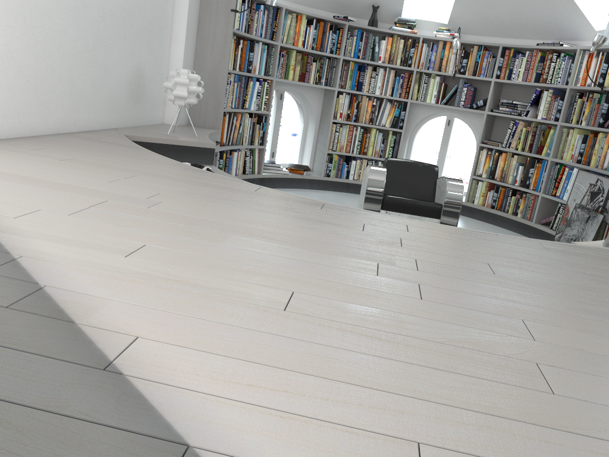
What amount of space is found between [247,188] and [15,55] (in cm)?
152

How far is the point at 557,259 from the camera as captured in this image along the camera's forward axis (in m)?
2.16

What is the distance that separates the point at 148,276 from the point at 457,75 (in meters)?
5.78

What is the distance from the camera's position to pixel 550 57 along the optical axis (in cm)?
569

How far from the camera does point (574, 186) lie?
524 centimetres

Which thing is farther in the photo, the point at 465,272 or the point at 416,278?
the point at 465,272

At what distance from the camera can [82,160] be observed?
8.66 ft

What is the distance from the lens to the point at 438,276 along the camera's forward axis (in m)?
1.70

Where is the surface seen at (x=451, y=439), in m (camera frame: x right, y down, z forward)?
(0.24, 0.37, 0.86)

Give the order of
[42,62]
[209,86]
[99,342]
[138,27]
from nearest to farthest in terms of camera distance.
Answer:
[99,342] → [42,62] → [138,27] → [209,86]

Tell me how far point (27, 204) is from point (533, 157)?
5436mm

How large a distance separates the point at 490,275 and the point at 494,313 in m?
0.37

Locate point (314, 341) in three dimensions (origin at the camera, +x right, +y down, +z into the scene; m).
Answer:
(0.02, 0.27, 1.12)

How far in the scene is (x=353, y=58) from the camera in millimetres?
6397

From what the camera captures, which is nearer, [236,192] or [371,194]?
[236,192]

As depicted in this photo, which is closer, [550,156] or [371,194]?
[371,194]

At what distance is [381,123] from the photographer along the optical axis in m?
6.69

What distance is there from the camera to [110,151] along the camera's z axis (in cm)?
304

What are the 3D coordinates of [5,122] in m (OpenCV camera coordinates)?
(-1.64, -0.49, 2.90)

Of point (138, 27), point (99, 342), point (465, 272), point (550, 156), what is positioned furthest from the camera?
point (550, 156)

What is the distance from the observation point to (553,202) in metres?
5.81

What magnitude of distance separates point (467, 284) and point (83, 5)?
3.04 m

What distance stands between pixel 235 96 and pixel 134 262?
165 inches
